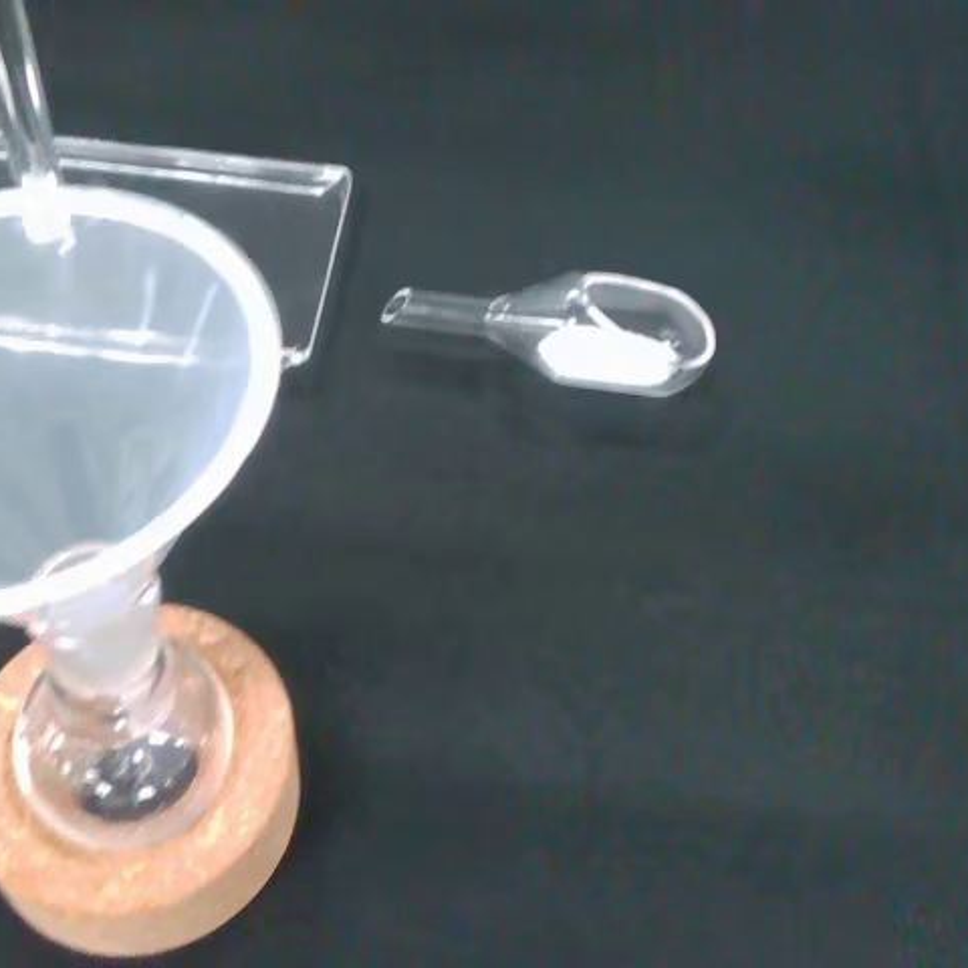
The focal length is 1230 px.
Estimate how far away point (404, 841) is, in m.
0.31
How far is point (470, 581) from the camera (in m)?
0.36
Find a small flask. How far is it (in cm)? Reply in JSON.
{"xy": [109, 745], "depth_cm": 27.4}
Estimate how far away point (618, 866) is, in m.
0.31
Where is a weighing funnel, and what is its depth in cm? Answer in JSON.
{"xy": [601, 337], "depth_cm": 40.0}
